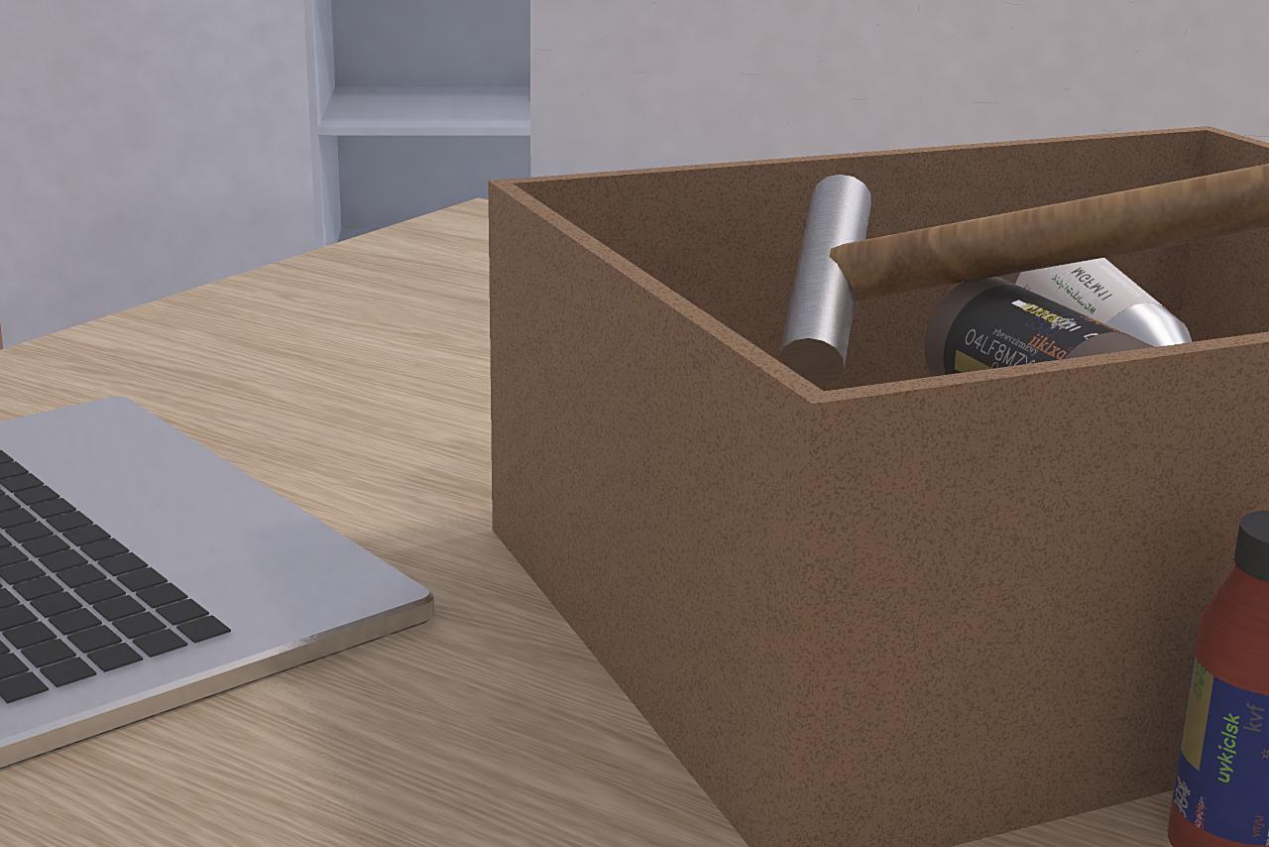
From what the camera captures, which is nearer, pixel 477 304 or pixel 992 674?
pixel 992 674

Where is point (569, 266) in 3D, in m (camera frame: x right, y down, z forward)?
(-0.026, -0.062, 0.676)

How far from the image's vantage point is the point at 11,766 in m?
0.622

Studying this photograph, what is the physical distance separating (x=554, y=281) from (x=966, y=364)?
17.0 cm

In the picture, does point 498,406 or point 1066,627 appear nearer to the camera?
point 1066,627

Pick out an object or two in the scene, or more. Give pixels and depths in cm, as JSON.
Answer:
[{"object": "hammer", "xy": [988, 248], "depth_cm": 69.9}]

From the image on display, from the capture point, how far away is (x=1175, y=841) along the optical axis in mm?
586

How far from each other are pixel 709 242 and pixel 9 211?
8.082 ft

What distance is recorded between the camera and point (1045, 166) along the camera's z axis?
0.863 m

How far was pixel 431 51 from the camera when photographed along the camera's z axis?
7.286 ft

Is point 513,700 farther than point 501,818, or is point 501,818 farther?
point 513,700

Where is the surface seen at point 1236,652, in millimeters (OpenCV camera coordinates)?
(192, 73, 547)

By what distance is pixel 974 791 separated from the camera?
582mm

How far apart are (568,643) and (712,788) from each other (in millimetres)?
127

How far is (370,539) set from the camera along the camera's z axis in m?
0.808

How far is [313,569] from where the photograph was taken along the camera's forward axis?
74.9 centimetres

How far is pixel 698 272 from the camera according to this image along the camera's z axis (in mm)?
806

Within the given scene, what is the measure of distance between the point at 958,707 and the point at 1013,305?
0.627 ft
